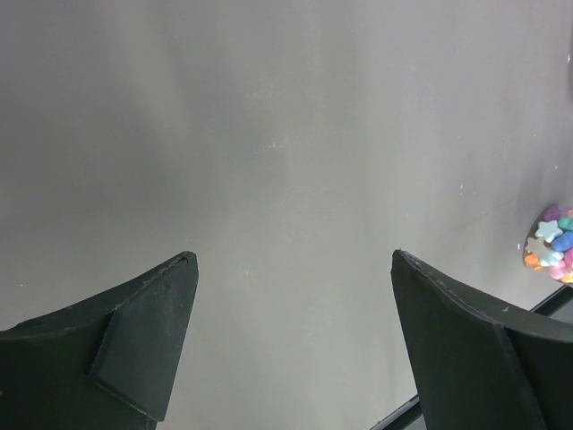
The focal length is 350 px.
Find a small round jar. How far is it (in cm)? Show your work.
Pixel: (548, 250)
Edges: (547, 208), (547, 274)
Apparent span = 274 - 208 = 66 px
Real span ≈ 7.2 cm
Depth = focal length · real span / apparent span = 350 · 7.2 / 66 = 38.2 cm
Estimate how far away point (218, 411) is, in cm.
24.7
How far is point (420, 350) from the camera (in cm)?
11.5
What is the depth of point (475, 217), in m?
0.32
